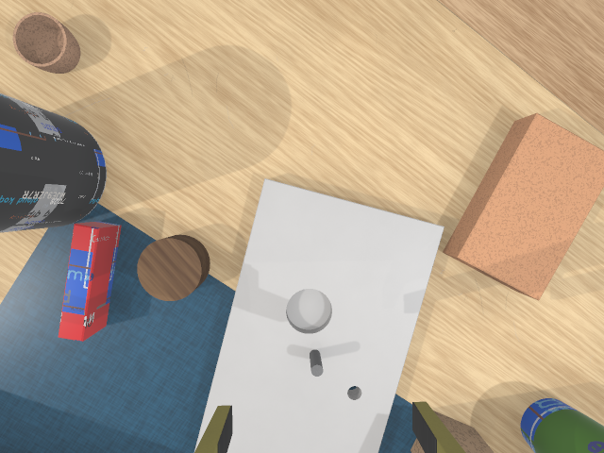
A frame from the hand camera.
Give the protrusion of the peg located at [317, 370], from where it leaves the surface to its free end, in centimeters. 2cm
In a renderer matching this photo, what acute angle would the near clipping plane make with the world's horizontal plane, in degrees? 4 deg
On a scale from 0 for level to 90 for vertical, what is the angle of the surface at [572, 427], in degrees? 85 deg
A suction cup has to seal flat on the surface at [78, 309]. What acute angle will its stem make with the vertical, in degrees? 0 deg
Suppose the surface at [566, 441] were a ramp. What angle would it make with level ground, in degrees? 86 deg
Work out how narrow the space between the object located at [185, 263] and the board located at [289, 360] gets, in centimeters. 2cm
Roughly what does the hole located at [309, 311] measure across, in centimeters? 3cm
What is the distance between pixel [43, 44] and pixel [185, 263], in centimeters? 17cm
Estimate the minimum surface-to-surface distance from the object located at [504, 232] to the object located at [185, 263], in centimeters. 16cm
